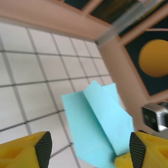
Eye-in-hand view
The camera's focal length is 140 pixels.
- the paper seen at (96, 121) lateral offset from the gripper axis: right by 1cm
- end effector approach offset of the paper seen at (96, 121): 11cm
